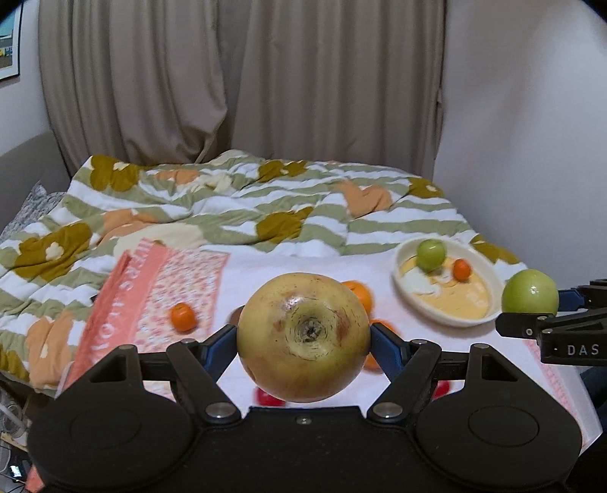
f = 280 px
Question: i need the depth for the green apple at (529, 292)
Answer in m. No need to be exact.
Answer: The range from the camera to the green apple at (529, 292) is 0.17 m.

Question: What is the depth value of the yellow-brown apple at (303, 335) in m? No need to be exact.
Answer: The z-distance from the camera to the yellow-brown apple at (303, 335) is 0.12 m.

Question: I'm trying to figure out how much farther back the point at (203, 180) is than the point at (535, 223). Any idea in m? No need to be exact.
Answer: From the camera, the point at (203, 180) is more distant than the point at (535, 223) by 0.33 m.

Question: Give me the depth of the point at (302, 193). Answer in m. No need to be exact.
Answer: The depth at the point at (302, 193) is 1.05 m.

